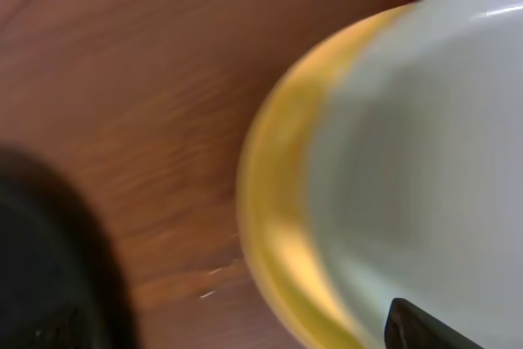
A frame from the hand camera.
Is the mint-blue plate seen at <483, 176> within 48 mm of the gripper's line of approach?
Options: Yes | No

No

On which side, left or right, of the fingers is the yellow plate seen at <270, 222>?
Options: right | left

right

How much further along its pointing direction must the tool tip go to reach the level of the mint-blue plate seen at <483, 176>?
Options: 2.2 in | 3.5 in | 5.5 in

3.5 in

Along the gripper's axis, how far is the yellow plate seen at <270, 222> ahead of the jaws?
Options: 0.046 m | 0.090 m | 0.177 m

0.090 m

